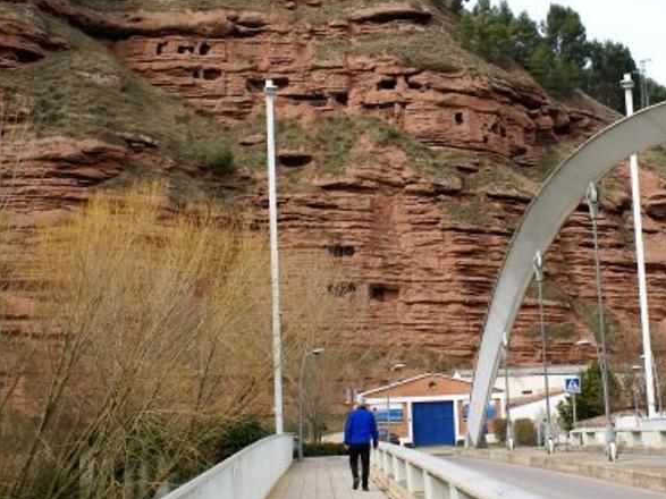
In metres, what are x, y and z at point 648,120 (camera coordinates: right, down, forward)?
(6.75, -2.76, 23.31)

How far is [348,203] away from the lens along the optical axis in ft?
256

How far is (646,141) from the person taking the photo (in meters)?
24.8

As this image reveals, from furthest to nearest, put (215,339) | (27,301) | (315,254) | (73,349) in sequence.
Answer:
(315,254) → (215,339) → (27,301) → (73,349)

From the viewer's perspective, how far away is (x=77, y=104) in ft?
249

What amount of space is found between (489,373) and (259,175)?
1722 inches

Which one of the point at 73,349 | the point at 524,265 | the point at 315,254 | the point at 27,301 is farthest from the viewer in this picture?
the point at 315,254

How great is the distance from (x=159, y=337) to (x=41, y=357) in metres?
1.93

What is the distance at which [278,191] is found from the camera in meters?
78.1

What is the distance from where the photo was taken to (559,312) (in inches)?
2991

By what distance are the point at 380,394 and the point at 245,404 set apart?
39363 mm

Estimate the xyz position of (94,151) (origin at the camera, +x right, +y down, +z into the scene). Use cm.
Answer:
(-1505, -622, 7118)

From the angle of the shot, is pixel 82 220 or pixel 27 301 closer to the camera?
pixel 27 301

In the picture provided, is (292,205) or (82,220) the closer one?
(82,220)

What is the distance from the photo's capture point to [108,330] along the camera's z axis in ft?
59.3

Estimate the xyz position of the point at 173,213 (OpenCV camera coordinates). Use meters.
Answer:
(-9.52, -2.13, 66.77)

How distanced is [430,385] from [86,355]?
169ft

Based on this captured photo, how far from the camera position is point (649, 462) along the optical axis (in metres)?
21.8

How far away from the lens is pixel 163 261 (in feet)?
75.4

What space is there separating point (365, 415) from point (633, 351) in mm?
56561

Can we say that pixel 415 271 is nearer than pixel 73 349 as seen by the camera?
No

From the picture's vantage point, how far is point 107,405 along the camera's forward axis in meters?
16.0

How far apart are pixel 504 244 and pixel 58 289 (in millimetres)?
62221
